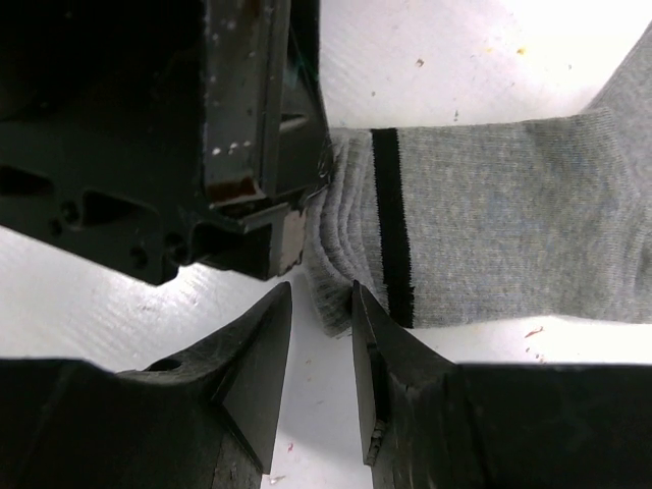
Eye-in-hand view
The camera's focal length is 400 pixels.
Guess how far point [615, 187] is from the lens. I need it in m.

0.162

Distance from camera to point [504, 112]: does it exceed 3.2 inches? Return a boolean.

true

